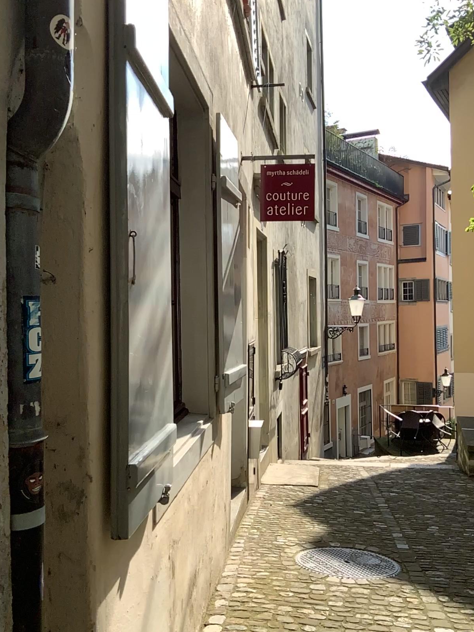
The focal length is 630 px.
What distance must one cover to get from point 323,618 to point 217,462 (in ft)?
3.33

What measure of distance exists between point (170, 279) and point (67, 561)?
4.32ft

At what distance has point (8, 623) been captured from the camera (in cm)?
130

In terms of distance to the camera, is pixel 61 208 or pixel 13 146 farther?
pixel 61 208

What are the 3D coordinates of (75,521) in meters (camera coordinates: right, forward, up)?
(-0.42, 1.63, -0.53)

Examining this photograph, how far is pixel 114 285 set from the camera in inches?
66.1

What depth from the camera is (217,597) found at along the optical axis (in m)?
3.53

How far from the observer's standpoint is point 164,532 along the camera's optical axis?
2315 millimetres

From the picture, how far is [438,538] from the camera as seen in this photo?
4.70 meters

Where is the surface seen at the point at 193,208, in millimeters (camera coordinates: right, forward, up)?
(-243, 3521, 603)

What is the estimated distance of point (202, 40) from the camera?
3.54m

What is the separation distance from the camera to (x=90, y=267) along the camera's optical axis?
1651 millimetres

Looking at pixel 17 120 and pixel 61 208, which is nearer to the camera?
pixel 17 120

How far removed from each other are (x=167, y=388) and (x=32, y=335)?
3.14 feet

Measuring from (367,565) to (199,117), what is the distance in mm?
2996

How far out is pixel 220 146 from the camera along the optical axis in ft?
12.1

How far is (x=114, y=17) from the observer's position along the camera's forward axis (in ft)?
5.49

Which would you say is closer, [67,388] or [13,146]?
[13,146]

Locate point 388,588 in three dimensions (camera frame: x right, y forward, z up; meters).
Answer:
(0.90, 3.72, -1.62)

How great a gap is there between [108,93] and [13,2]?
1.22 ft

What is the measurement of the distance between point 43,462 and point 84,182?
718 mm
